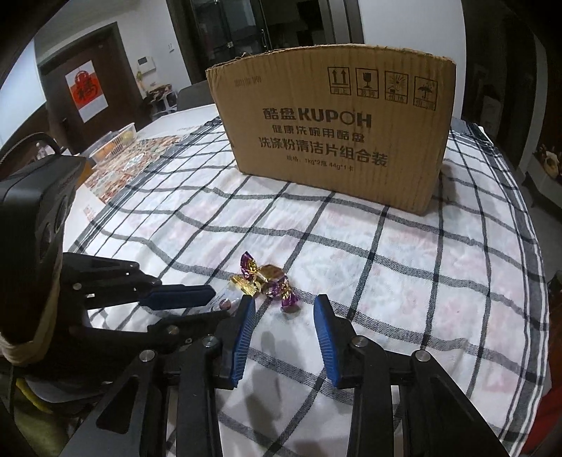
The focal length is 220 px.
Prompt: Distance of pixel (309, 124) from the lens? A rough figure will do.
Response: The depth is 17 cm.

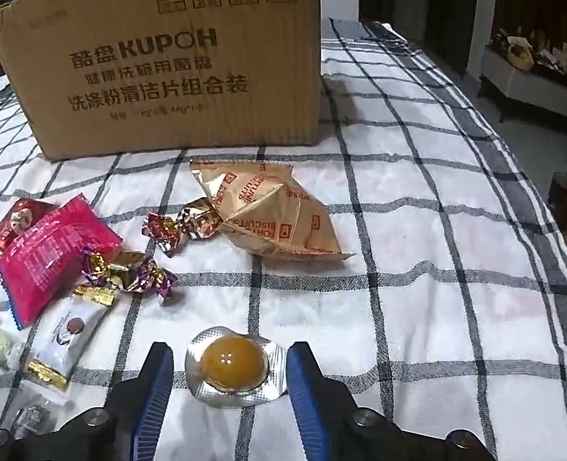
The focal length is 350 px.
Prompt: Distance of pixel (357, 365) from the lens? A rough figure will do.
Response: The depth is 14 cm.

